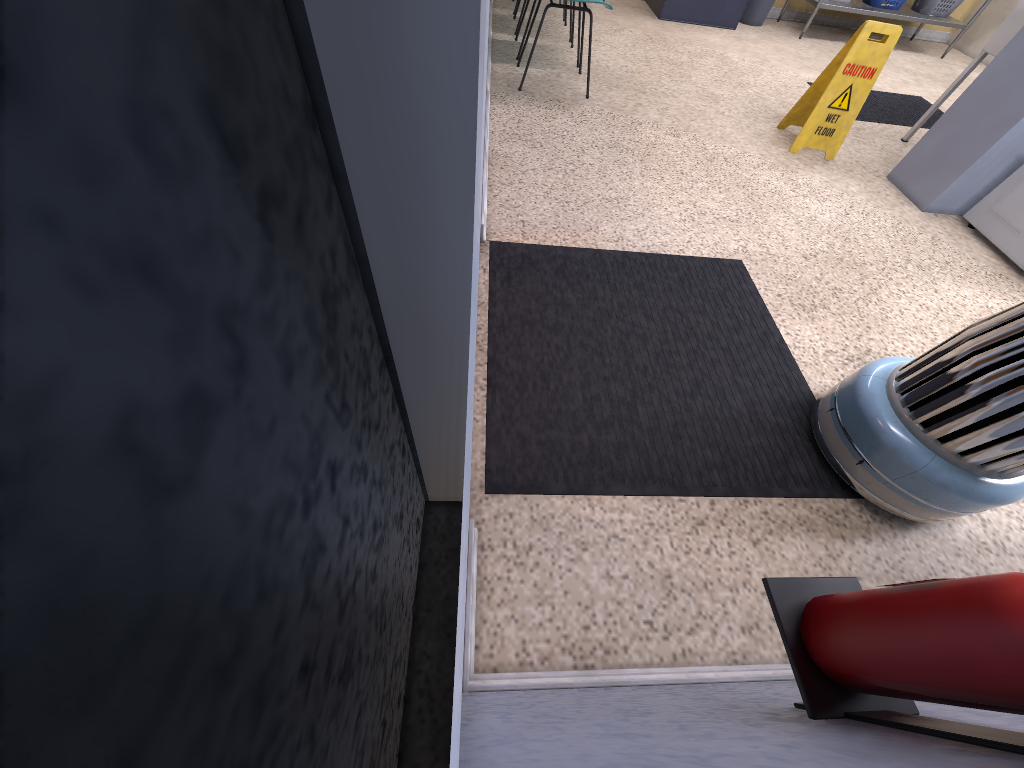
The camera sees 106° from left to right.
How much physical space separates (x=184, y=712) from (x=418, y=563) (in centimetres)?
84.3

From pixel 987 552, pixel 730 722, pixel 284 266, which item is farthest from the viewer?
pixel 987 552

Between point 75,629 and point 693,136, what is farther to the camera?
point 693,136

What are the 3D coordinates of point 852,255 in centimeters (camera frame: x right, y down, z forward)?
(168.8, -63.7, 190.7)

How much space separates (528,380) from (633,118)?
2271 mm

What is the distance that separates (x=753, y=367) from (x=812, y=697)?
1.177 m

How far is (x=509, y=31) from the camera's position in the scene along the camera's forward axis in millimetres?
3248

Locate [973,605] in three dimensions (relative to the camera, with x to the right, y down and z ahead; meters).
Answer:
(0.398, 0.191, 0.332)

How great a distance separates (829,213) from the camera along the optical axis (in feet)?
6.932

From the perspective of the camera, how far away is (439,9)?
0.229 meters

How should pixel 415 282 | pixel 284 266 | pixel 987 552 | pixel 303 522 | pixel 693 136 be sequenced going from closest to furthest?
1. pixel 284 266
2. pixel 303 522
3. pixel 415 282
4. pixel 987 552
5. pixel 693 136

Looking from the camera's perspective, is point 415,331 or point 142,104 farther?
point 415,331

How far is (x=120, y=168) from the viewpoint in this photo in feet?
0.421

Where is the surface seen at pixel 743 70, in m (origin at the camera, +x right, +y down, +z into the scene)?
(1.997, -2.704, 3.318)

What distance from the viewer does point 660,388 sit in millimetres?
1319

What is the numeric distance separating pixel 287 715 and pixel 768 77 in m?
4.765

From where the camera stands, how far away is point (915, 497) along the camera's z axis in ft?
3.437

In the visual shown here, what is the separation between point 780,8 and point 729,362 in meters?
5.622

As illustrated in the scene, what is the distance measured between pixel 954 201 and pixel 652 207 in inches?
71.19

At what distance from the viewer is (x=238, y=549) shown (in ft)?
0.666

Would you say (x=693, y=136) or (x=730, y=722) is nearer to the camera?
(x=730, y=722)

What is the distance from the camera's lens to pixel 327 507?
32.8 cm

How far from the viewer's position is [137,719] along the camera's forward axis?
0.144 meters
